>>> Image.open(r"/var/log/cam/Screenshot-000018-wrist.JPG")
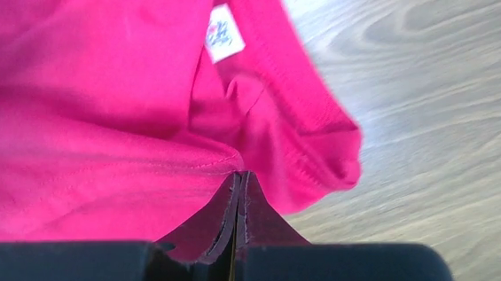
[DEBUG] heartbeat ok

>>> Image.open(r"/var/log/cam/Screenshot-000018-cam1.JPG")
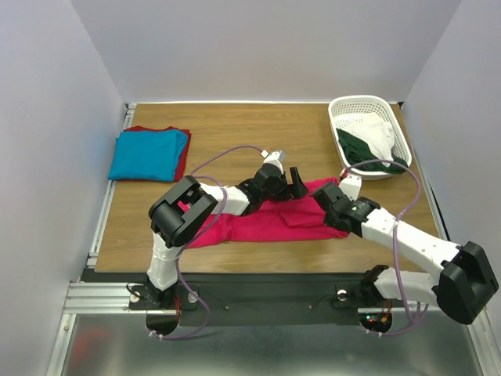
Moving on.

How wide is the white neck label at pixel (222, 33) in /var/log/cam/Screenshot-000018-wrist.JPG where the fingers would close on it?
Maybe 18 millimeters.
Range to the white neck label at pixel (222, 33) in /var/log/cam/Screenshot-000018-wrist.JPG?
Maybe 189 millimeters.
